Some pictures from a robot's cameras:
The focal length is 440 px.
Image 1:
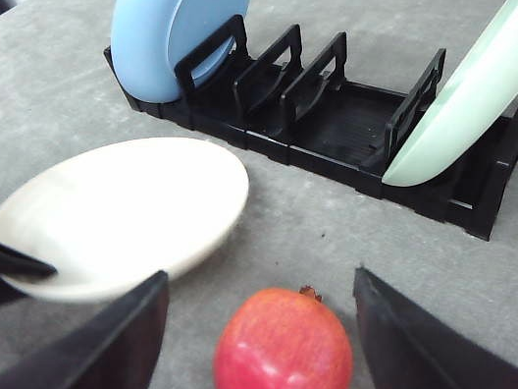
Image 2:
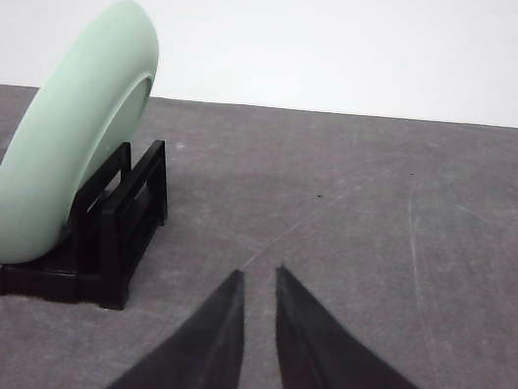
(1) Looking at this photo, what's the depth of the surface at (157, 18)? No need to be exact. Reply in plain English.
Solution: The distance between the lens and the surface at (157, 18) is 0.67 meters.
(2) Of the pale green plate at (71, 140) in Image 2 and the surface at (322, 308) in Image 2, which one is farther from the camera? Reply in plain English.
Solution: Of the surface at (322, 308) in Image 2 and the pale green plate at (71, 140) in Image 2, the more remote from the camera is the pale green plate at (71, 140) in Image 2.
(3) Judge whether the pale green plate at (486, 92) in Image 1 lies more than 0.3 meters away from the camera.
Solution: No
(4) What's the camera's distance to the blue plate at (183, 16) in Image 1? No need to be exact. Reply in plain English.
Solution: The blue plate at (183, 16) in Image 1 sits 0.39 meters from the camera.
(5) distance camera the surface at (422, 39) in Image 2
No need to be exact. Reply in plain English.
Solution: The surface at (422, 39) in Image 2 is at a depth of 0.66 meters.
